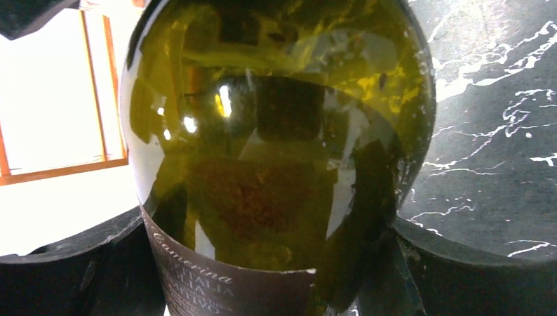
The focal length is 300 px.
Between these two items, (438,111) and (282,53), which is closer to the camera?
(282,53)

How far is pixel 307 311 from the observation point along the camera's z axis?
7.6cm

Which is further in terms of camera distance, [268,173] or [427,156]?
[427,156]

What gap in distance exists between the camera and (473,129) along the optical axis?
0.823 feet

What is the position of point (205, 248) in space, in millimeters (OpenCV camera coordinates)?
(-17, 21, 69)

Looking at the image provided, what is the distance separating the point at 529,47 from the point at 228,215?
0.849ft

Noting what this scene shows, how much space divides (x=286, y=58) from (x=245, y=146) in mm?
20

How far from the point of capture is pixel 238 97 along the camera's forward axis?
0.06 metres

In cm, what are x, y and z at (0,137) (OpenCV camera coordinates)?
(-31.1, -2.3, 32.3)

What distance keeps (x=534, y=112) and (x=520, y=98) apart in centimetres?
1.4

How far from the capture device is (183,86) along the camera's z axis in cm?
6.3

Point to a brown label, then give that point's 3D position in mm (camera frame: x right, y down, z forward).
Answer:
(235, 288), at (-10, 31, 70)

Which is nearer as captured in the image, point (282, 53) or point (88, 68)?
point (282, 53)

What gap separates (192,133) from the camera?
6.4 cm

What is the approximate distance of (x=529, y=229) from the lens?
23.4 centimetres

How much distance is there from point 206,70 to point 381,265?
0.258 ft

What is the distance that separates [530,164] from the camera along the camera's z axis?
0.23 metres

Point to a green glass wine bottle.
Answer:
[277, 127]

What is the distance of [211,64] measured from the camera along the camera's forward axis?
62 millimetres
